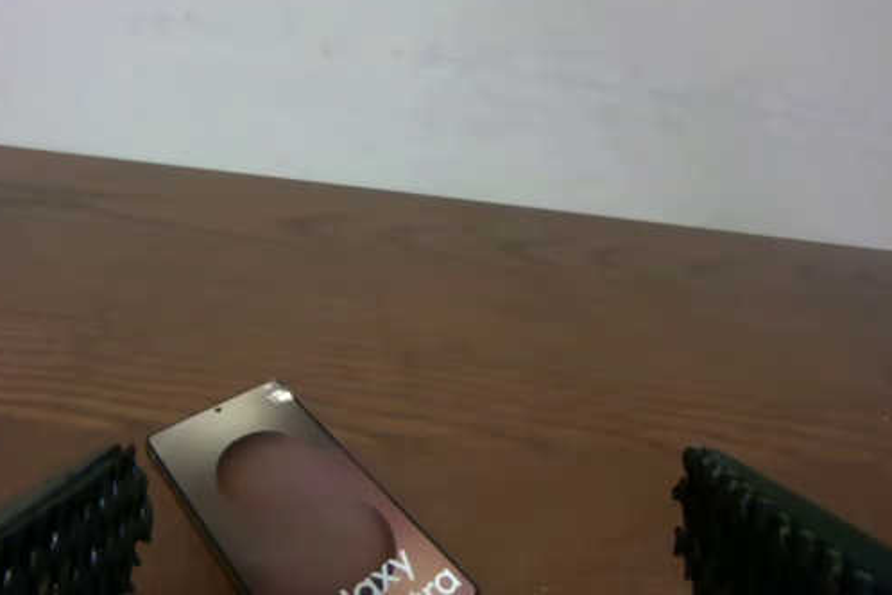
Query: Along the line the hand is pointing, how far ahead of the fingertips does the phone seen at <305, 529> lie? Round it.
Result: ~12 centimetres
Query: From the wrist cam's point of view, where is the phone seen at <305, 529> relative to the gripper's aim, horizontally and vertically? Round it.
Result: left by 5 centimetres, then down by 15 centimetres
